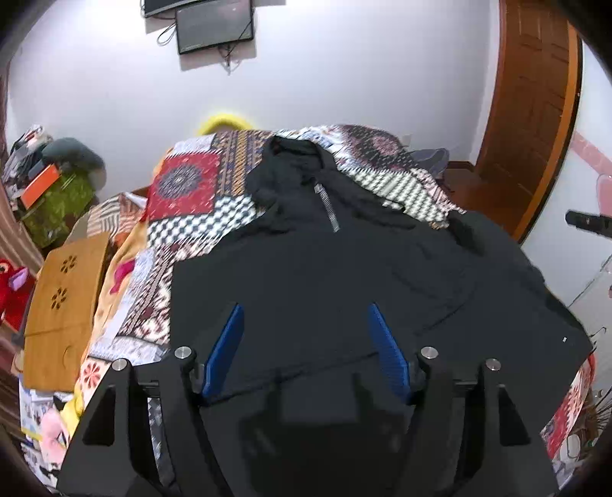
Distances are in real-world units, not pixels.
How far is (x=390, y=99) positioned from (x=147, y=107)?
1491 mm

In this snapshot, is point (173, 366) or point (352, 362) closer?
point (173, 366)

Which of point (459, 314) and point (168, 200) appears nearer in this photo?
point (459, 314)

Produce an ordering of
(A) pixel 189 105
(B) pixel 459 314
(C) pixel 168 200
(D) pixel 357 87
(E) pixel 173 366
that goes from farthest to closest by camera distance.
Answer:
(D) pixel 357 87 > (A) pixel 189 105 > (C) pixel 168 200 > (B) pixel 459 314 > (E) pixel 173 366

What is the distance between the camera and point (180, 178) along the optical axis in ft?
1.530

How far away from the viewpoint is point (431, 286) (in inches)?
11.89

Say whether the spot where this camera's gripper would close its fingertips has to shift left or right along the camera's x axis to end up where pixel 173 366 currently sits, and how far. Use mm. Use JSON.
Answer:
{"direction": "left", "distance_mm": 47}

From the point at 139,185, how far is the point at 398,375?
1682 millimetres

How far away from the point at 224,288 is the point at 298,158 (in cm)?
34.7

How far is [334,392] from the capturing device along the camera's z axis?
199 millimetres

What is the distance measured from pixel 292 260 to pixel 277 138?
36.3 cm

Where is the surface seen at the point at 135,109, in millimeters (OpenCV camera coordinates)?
(-971, -778, 893)

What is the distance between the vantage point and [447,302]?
276 millimetres

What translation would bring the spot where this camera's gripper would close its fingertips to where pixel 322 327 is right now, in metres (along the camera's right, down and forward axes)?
(0.017, 0.057, 0.126)

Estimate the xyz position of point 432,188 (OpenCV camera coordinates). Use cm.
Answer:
(34.8, -16.3, 57.3)

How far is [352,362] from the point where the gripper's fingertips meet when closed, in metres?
0.136

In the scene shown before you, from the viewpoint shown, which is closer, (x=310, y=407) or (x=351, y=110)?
(x=310, y=407)

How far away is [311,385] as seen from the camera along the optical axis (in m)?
0.204

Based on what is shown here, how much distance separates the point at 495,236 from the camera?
13.31 inches

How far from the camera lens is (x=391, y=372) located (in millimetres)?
76

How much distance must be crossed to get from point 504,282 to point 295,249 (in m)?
0.333

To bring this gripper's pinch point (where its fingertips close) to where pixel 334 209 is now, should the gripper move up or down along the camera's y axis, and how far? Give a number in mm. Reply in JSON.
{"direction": "up", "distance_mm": 95}

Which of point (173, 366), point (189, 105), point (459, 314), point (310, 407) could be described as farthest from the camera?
point (189, 105)

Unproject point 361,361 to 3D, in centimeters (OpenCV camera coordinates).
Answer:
(5.7, 12.2, 22.4)

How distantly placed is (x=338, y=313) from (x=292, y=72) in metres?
1.295

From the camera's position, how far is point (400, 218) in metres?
0.405

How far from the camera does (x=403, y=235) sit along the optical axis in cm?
38.2
